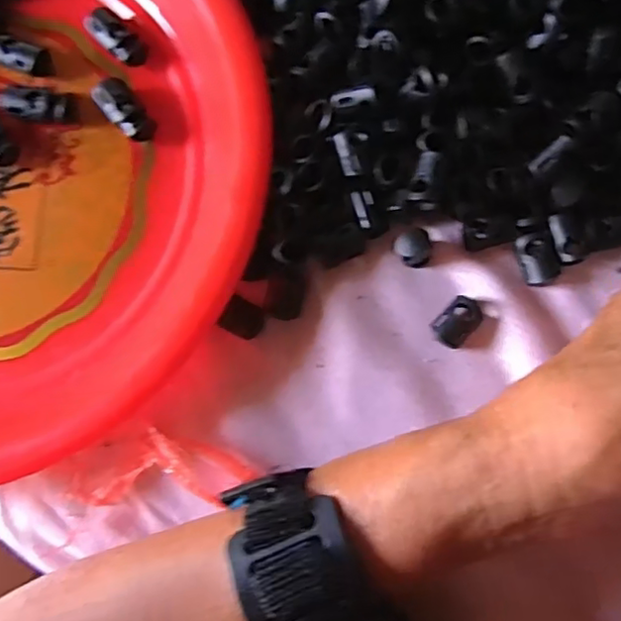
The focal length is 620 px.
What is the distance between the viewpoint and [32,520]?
0.254m

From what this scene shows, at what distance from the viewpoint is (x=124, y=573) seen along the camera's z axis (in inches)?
7.72

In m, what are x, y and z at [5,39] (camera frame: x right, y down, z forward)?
(-0.128, -0.115, 0.283)

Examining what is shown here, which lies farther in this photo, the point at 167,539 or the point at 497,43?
the point at 497,43

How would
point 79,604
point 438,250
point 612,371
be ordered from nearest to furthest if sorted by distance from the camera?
point 612,371 < point 79,604 < point 438,250

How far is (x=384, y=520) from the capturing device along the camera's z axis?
17.3 centimetres

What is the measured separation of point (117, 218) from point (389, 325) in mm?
123

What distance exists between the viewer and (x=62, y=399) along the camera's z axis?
24.2 cm

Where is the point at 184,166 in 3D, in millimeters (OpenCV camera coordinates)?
(-52, -60, 270)

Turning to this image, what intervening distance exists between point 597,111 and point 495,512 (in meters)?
0.155

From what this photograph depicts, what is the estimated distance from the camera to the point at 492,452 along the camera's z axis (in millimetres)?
164

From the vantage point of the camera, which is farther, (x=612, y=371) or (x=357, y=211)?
(x=357, y=211)

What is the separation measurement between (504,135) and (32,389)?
20.7 cm

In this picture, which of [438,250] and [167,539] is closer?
[167,539]

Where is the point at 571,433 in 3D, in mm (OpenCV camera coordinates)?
(69, 33, 155)

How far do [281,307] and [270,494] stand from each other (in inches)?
3.45

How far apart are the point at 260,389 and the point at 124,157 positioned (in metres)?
0.115

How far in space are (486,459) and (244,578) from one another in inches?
3.04

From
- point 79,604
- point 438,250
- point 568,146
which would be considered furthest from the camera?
point 438,250

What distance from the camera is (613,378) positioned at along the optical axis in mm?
154

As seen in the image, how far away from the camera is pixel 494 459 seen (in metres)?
0.164

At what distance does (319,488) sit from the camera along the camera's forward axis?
184 mm

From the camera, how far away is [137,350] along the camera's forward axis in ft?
0.799
